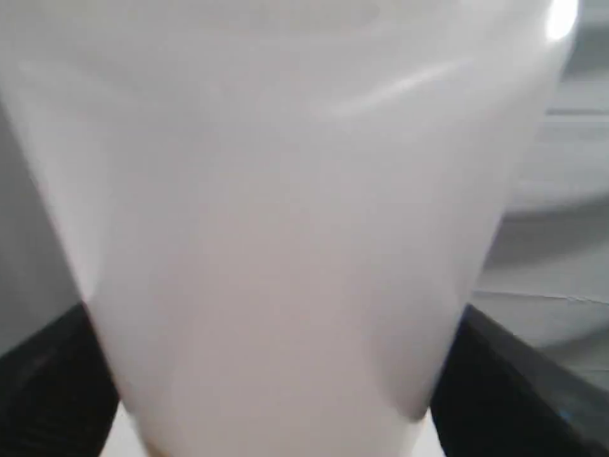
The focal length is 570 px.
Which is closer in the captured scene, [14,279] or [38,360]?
[38,360]

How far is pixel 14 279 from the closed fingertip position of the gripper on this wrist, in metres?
1.222

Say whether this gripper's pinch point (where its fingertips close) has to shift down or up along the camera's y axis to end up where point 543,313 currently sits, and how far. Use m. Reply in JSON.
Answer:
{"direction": "down", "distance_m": 0.192}

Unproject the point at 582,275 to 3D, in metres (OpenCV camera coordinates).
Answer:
(0.681, 0.114, 1.451)

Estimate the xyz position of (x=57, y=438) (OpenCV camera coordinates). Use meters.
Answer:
(-0.038, 0.033, 0.087)

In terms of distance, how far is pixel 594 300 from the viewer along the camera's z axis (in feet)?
4.861

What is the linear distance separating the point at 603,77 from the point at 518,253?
0.433 meters

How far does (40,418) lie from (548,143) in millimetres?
1358

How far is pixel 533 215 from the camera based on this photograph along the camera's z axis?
1.372m

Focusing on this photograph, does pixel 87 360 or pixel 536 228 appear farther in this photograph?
pixel 536 228

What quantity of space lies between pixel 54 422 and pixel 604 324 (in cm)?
164.6

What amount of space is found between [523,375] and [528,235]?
139.8 centimetres

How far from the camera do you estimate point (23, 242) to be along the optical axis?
113.9 cm

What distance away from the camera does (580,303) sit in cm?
148.4

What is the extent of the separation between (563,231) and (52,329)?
145.7 centimetres

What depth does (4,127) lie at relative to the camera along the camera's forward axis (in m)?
1.028

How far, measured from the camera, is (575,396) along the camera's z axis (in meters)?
0.080

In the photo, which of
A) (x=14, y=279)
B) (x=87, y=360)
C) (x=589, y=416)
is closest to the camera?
(x=589, y=416)

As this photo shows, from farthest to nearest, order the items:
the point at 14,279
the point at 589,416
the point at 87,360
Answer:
the point at 14,279 > the point at 87,360 > the point at 589,416

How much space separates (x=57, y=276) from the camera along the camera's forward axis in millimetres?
1177

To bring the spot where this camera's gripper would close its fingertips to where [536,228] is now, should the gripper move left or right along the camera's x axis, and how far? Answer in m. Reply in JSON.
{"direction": "right", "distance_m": 0.554}

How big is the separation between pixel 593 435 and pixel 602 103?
1.374 meters

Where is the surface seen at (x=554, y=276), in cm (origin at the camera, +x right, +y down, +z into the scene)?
(61.4, 11.7, 145.0)

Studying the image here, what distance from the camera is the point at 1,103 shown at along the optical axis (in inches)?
39.71

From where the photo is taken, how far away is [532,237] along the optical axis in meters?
1.397

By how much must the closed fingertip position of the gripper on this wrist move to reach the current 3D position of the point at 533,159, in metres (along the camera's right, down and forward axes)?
(0.515, -0.178, 1.184)
